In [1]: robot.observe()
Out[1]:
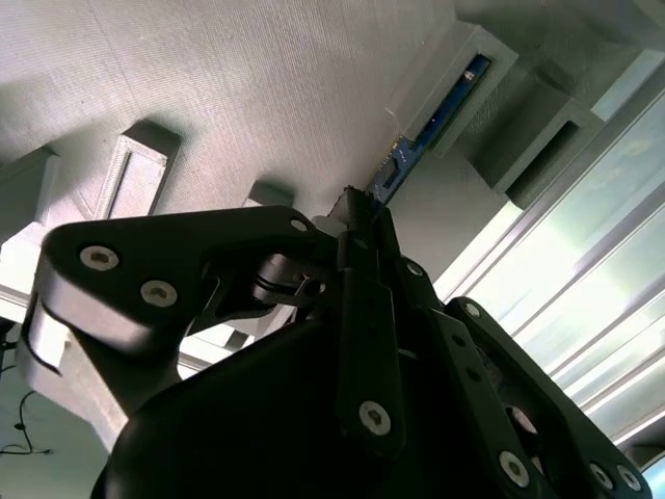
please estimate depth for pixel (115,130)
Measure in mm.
148 mm
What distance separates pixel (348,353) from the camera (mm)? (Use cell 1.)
77 mm
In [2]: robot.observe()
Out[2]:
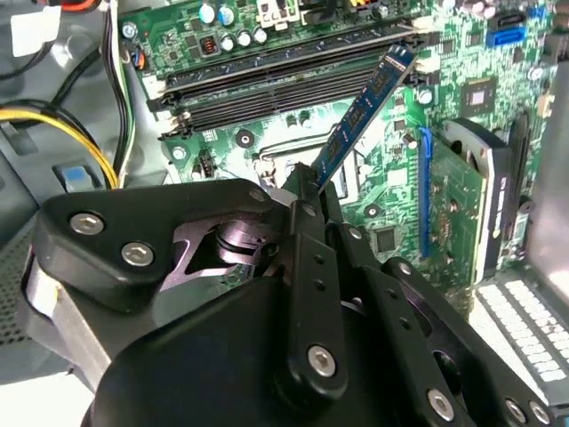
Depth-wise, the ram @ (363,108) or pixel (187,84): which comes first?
the ram @ (363,108)
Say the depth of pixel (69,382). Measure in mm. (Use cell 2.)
117 mm
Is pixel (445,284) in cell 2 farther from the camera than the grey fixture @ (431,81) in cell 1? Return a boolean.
true
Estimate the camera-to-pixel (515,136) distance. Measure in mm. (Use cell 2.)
223 mm
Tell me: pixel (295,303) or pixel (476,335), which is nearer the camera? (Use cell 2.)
pixel (295,303)
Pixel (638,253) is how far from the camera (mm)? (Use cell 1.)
182 mm
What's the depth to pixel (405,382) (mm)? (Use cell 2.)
69 mm
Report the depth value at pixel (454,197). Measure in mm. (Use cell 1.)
162 mm
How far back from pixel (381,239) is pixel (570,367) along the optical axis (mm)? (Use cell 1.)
85 mm
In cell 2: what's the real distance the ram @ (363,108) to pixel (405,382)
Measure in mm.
108 mm
